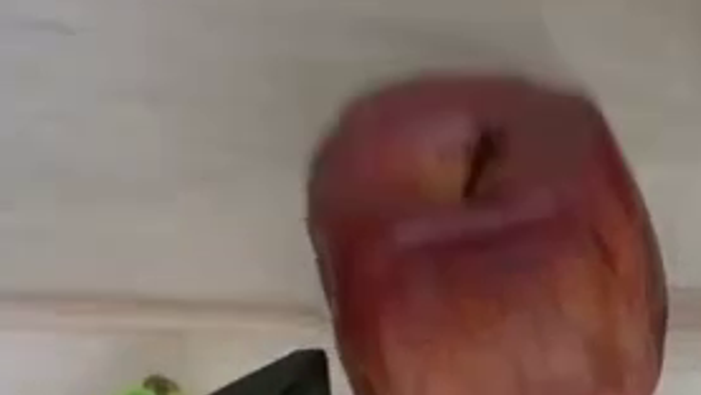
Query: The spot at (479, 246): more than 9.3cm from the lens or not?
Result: Yes.
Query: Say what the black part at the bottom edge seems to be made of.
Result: Plastic or rubber, perhaps
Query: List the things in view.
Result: Red apple, black gripper part, bright green object, pale surface
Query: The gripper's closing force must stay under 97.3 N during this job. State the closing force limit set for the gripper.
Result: The gripper's closing force must stay under 97.3 N.
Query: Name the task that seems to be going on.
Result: Picking up or moving fruit
